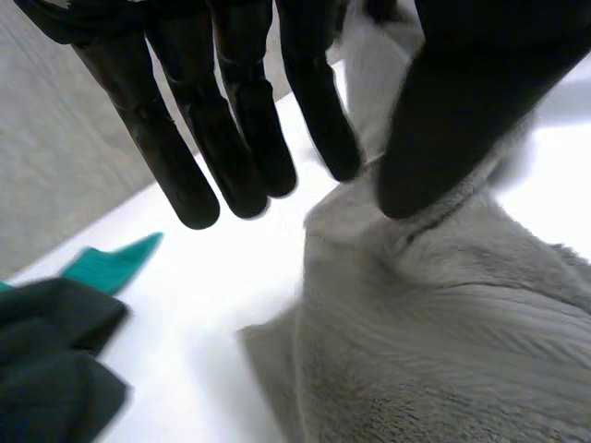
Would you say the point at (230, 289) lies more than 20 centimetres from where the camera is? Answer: yep
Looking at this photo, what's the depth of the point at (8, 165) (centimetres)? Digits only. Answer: 60.3
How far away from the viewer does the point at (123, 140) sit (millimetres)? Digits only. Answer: 702
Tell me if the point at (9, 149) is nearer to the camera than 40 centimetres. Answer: nope
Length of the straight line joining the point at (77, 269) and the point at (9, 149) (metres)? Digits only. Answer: 0.351
